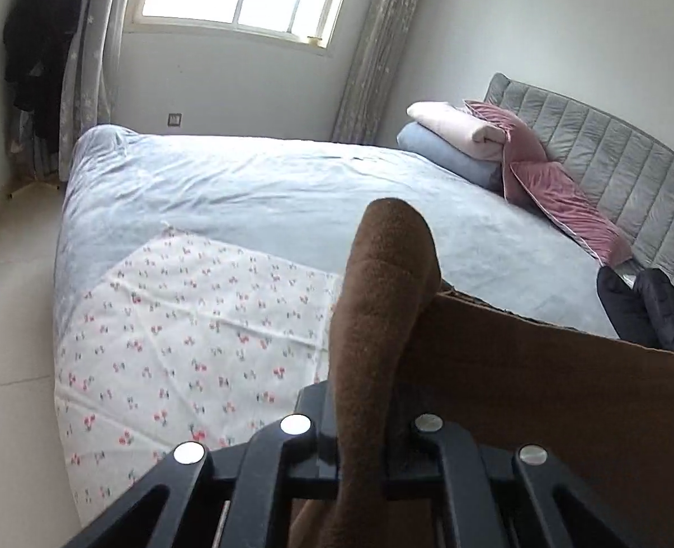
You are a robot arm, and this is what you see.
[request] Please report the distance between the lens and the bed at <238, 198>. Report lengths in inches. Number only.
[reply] 28.1
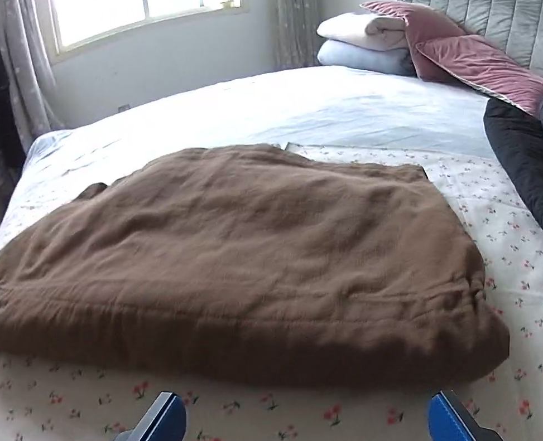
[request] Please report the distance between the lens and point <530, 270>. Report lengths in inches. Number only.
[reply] 12.1
